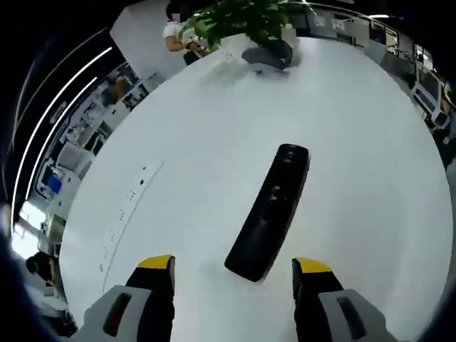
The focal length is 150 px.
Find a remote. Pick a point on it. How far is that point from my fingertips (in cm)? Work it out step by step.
Where the fingertips would meet: at (232, 241), depth: about 12.4 cm
Remote: at (269, 211), depth: about 14.4 cm
Ahead = object depth - fingertip depth = 14.4 - 12.4 = 2.0 cm
Right of the fingertips: about 3.6 cm
Down from the fingertips: about -2.2 cm
Straight-line distance = sqrt(ahead^2 + right^2 + down^2) = sqrt(2.0^2 + 3.6^2 + (-2.2)^2) = 4.7 cm
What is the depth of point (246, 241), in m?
0.137
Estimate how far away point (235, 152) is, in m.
0.212
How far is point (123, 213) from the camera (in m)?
0.225
